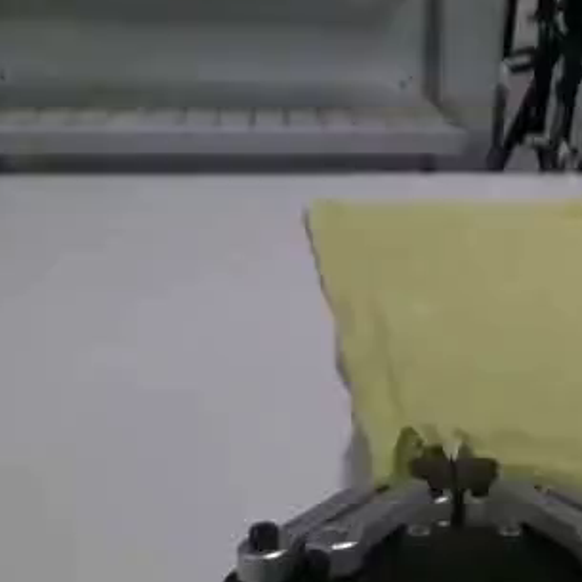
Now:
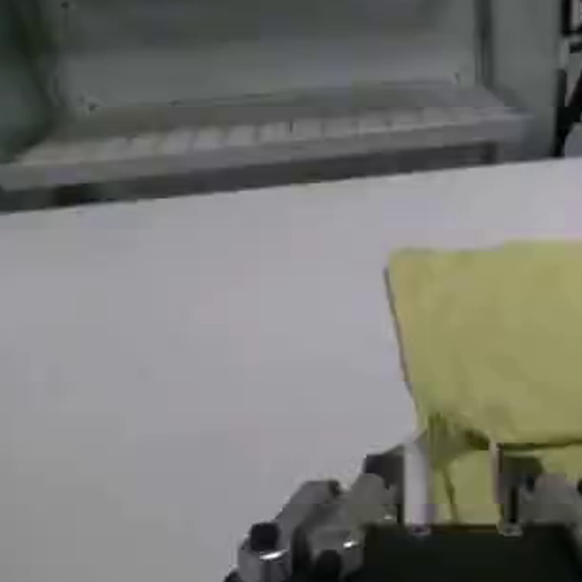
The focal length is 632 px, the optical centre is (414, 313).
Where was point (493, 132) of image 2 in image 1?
[431, 145]
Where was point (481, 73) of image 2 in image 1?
[427, 85]
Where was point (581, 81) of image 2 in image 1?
[525, 102]
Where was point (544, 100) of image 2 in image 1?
[486, 118]
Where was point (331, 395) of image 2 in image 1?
[163, 423]
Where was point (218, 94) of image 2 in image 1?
[146, 77]
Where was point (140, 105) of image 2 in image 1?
[57, 80]
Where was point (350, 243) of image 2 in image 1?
[238, 244]
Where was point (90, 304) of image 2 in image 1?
out of view
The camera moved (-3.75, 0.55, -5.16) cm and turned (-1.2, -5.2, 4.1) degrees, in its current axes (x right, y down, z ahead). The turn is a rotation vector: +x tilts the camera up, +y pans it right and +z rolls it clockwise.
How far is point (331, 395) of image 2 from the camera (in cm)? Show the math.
Match in image 1: (163, 423)
Lens distortion: small
Without the rotation = (163, 423) rotated by (1.2, 5.2, -4.1) degrees = (236, 421)
Parallax in x = 236 - 331 = -95 px
Pixels from centre = 236 - 414 = -178 px
Depth = (focal length * move right - pixels from centre * move ahead) / parallax = (632 * (-3.75) - (-178) * (-5.16)) / (-95) = (-2370 - 918.48) / (-95) = -3288.48 / (-95) = 34.6 cm
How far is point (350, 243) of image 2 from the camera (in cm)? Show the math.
Match in image 1: (238, 244)
Lens distortion: small
Without the rotation = (238, 244) rotated by (1.2, 5.2, -4.1) degrees = (293, 243)
Parallax in x = 293 - 350 = -57 px
Pixels from centre = 293 - 414 = -121 px
Depth = (focal length * move right - pixels from centre * move ahead) / parallax = (632 * (-3.75) - (-121) * (-5.16)) / (-57) = (-2370 - 624.36) / (-57) = -2994.36 / (-57) = 52.5 cm
